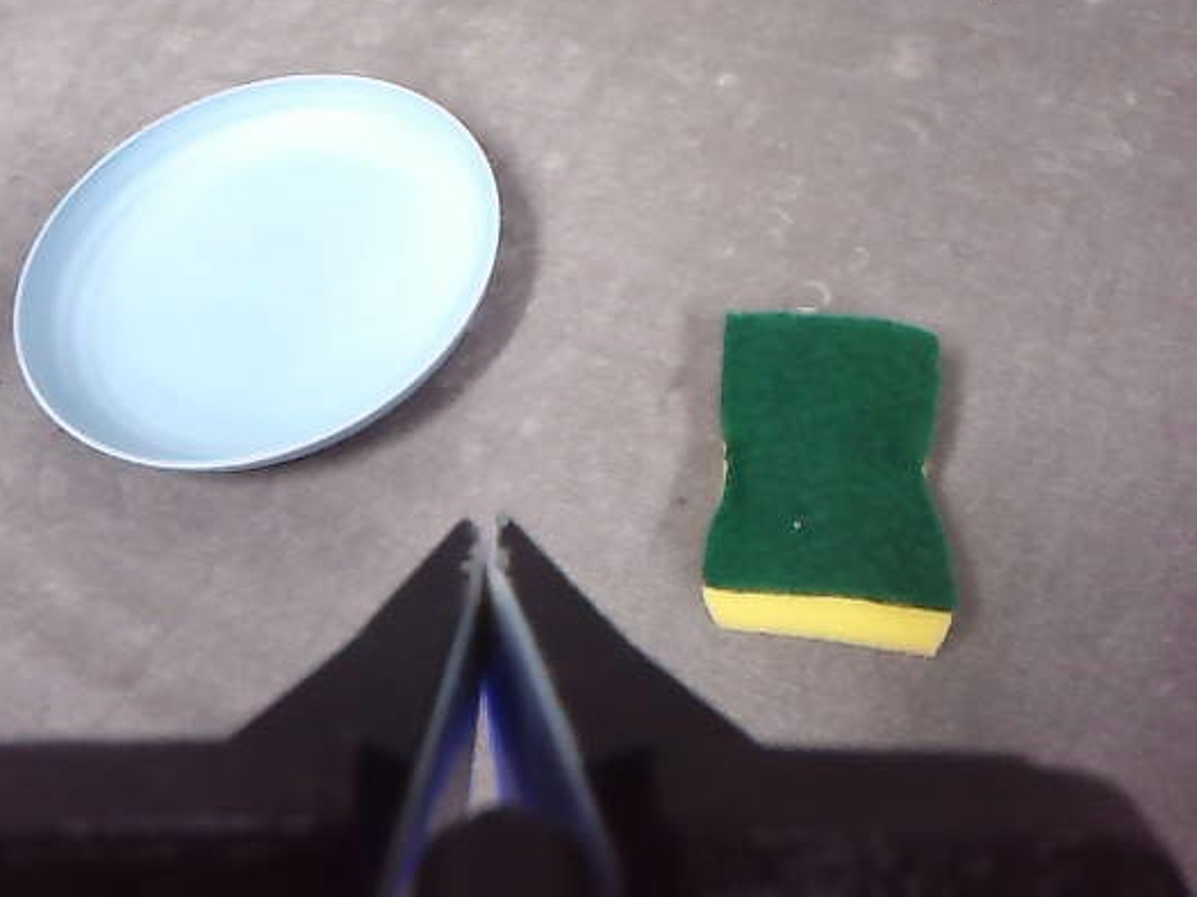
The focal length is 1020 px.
- How wide is the sponge from the gripper's point of view? A rough figure will do.
- Approx. 6 centimeters
- longest dimension the sponge
A rough figure will do.
- Approx. 10 centimeters
- Am I right that the plate is wider than 30 centimeters? Answer yes or no.
- No
